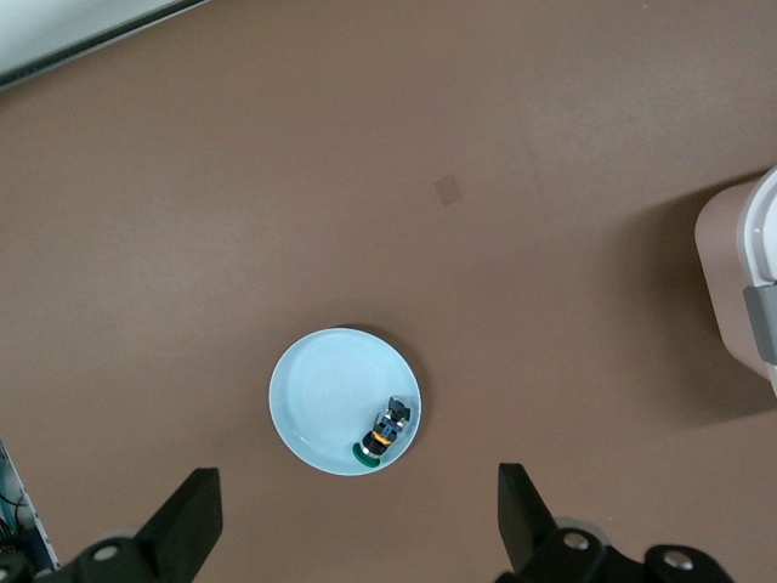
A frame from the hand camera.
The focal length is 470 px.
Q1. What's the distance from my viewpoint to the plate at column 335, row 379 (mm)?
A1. Estimated at 573 millimeters.

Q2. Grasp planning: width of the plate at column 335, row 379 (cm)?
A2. Approximately 18.4 centimeters.

